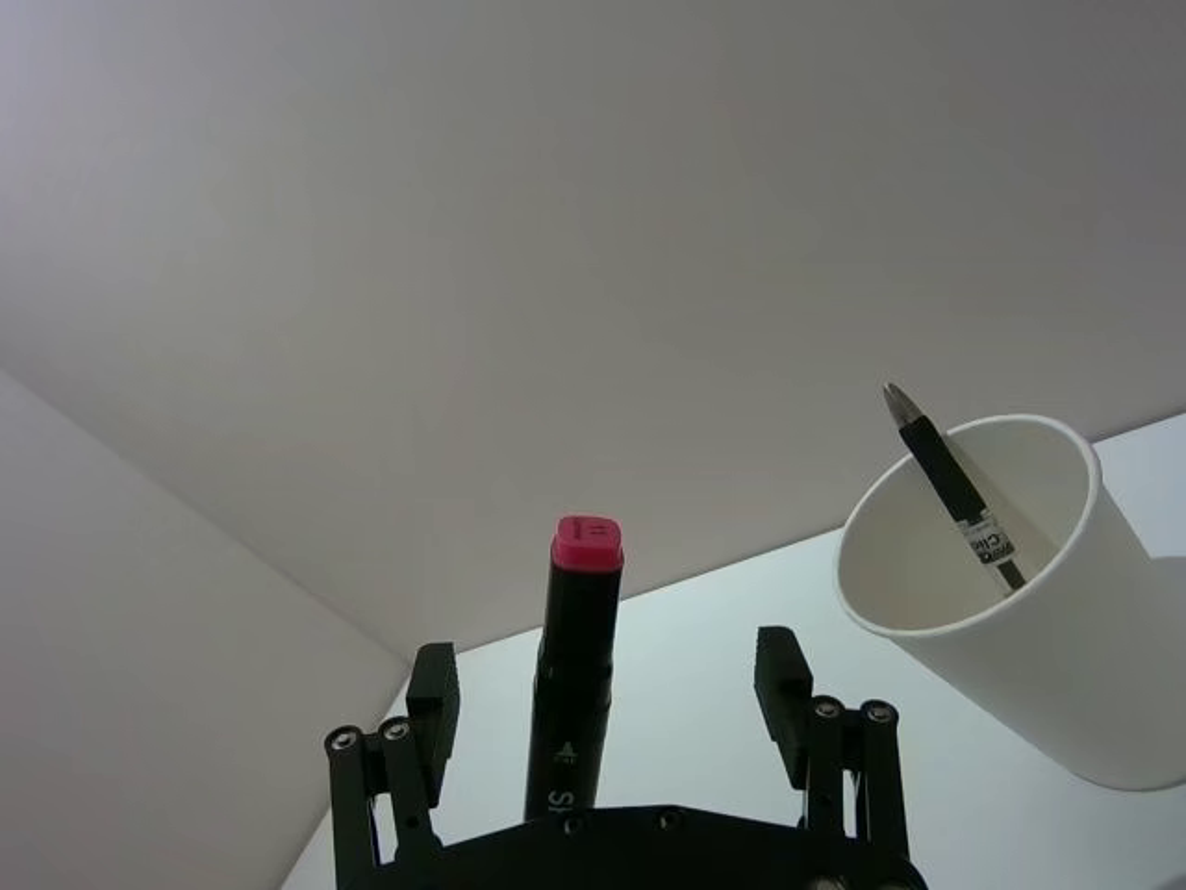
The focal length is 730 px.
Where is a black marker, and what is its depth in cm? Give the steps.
Position in the image: (575, 668)
Endpoints: (538, 665), (610, 672)
Apparent size = √((610 − 538)² + (672 − 665)²) = 72 px
True size ≈ 1.5 cm
Distance = focal length × true size ÷ apparent size = 730 × 1.5 ÷ 72 = 15.2 cm
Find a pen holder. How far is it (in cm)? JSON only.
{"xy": [1072, 659], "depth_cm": 20.4}
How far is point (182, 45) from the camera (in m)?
0.390
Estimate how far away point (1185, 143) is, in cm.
26.4
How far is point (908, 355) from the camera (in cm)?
36.8
